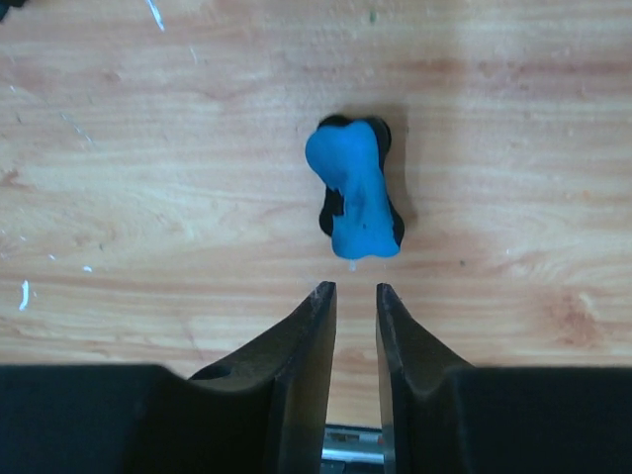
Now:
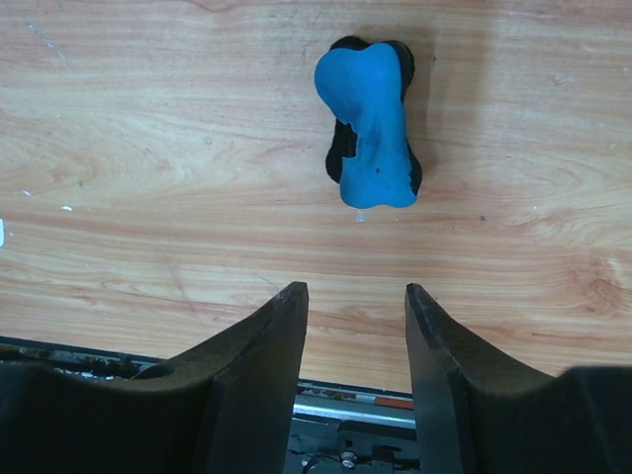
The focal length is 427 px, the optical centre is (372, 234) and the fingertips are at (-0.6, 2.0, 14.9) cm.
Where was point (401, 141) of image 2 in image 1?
[383, 200]
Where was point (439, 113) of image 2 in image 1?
[416, 174]
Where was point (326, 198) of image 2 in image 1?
[321, 251]
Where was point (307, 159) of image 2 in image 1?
[302, 218]
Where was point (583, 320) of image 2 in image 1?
[564, 351]
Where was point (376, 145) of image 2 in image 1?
[361, 205]
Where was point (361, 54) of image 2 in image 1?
[343, 131]
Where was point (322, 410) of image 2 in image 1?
[328, 452]
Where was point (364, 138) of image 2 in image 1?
[350, 199]
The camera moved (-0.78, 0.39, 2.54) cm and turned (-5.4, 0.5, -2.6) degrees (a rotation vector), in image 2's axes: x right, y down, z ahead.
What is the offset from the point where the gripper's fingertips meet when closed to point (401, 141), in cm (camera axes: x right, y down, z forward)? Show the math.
Same point in image 1: (383, 200)
Lens distortion: small
Without the rotation = (383, 200) rotated by (5.4, -0.5, 2.6) degrees = (382, 160)
Shift in x = 382 - 401 = -19 px
Pixels from centre = 382 - 372 = 10 px
Depth = (focal length · move right - pixels from centre · move ahead) / shift = (427 · (-0.78) - 10 · 2.54) / (-19) = (-333.06 - 25.4) / (-19) = -358.46 / (-19) = 18.9 cm
Right of the camera = (x - centre x) · depth / focal length = (401 - 372) · 18.9 / 427 = 1.3 cm
Down from the camera = (y - centre y) · depth / focal length = (141 - 234) · 18.9 / 427 = -4.1 cm
Offset = (right, down, depth) - fingertips = (1.3, -4.1, 18.9) - (-0.6, 2.0, 14.9) = (1.9, -6.1, 4.0) cm
Would closing now pinch that exact spot? no
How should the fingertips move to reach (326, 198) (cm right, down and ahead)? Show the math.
Same point in image 1: (321, 251)
Lens distortion: small
Without the rotation = (321, 251) rotated by (5.4, -0.5, 2.6) degrees = (317, 208)
Shift in y = 208 - 198 = 10 px
Pixels from centre = 208 - 234 = -26 px
Depth = (focal length · move down - pixels from centre · move ahead) / shift = (427 · 0.39 - (-26) · 2.54) / 10 = (166.53 - (-66.04)) / 10 = 232.57 / 10 = 23.3 cm
Right of the camera = (x - centre x) · depth / focal length = (326 - 372) · 23.3 / 427 = -2.5 cm
Down from the camera = (y - centre y) · depth / focal length = (198 - 234) · 23.3 / 427 = -2.0 cm
Offset = (right, down, depth) - fingertips = (-2.5, -2.0, 23.3) - (-0.6, 2.0, 14.9) = (-1.9, -4.0, 8.4) cm
Would closing now pinch that exact spot? no
